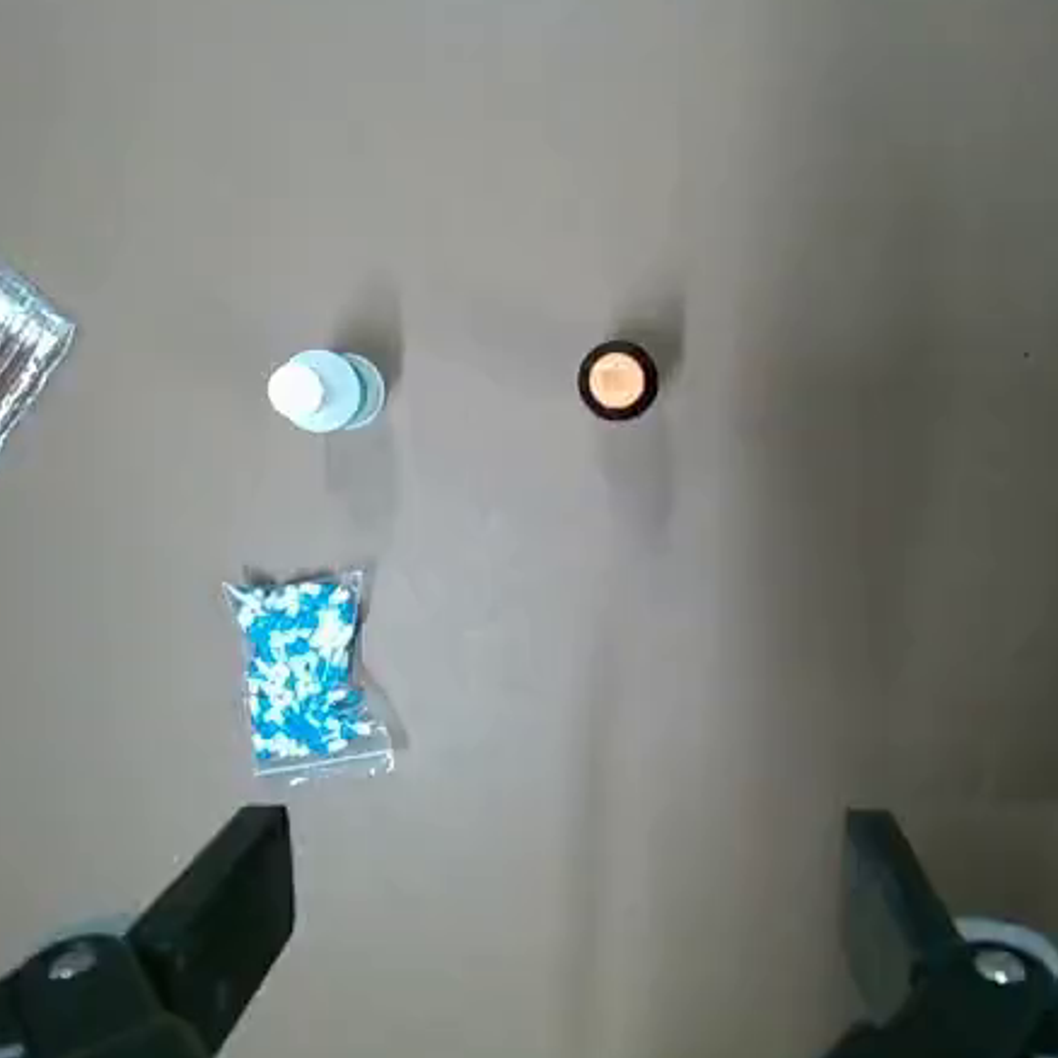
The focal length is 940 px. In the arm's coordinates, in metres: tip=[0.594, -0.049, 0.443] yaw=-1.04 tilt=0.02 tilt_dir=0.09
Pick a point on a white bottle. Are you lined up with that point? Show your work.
White bottle: at (324, 392)
Where the gripper would land: (615, 525)
Offset right in the image ≈ -0.156 m
Offset up in the image ≈ 0.082 m
Image right, in the arm's axes = (cos(yaw), sin(yaw)) = (cos(-1.04), sin(-1.04)) = (0.506, -0.862)
Image up, in the arm's axes = (-sin(yaw), cos(yaw)) = (0.862, 0.506)
Move = offset right · image right + offset up · image up = -0.156 · (0.506, -0.862) + 0.082 · (0.862, 0.506) = (-0.008, 0.176) m
Goal = tip + move = (0.594, -0.049) + (-0.008, 0.176) = (0.586, 0.127) m
Distance to move = √((-0.008)² + 0.176²) = 0.176 m
Lined up (within 0.02 m)? 0.176 ≥ 0.02, so no
